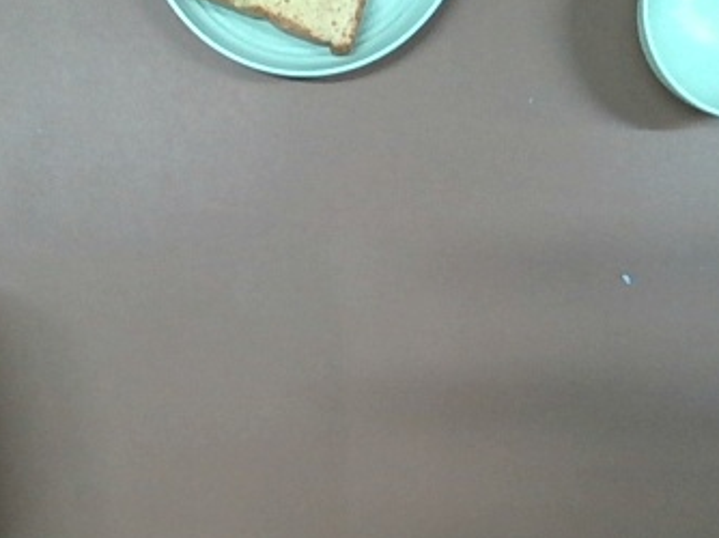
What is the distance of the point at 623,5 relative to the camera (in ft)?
1.796

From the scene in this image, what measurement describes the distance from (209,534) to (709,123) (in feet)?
1.430

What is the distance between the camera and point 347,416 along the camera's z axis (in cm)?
57.2

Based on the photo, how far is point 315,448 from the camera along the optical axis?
57.4cm

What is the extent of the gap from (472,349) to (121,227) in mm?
250

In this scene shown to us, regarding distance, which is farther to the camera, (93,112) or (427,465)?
(427,465)

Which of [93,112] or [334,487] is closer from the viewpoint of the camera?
[93,112]

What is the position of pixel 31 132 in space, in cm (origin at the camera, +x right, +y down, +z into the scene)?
(-21.5, -8.9, 54.2)

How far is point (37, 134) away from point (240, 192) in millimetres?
138

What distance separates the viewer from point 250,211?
0.553 m

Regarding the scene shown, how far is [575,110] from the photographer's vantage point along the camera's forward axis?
1.816 ft

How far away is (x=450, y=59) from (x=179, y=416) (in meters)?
0.298

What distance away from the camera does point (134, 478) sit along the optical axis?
57.1 cm

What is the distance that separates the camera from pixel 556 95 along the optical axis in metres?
0.552

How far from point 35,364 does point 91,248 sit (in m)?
0.091

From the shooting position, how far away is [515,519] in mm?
585

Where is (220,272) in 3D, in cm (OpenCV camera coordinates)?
(-9.3, 0.3, 55.7)

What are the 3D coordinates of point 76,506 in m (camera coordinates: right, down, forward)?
(-0.202, 0.170, 0.572)

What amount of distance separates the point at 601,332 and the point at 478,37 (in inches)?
8.27

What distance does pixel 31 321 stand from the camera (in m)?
0.556
